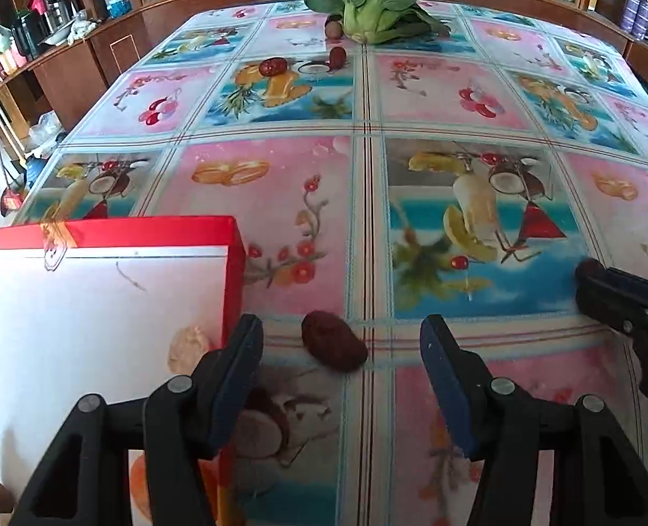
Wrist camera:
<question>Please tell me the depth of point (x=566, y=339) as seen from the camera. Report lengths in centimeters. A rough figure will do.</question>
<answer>Approximately 13 cm.</answer>
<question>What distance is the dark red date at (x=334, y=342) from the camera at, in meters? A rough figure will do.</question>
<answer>Approximately 0.13 m.</answer>
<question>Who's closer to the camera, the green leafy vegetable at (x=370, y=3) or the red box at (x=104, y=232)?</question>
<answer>The red box.</answer>
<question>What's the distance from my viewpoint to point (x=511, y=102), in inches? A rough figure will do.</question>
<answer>Approximately 9 in.</answer>
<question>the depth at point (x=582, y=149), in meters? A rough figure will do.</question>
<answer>Approximately 0.20 m.</answer>
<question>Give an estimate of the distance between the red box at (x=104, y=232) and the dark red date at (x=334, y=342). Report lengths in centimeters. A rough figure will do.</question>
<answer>Approximately 13 cm.</answer>
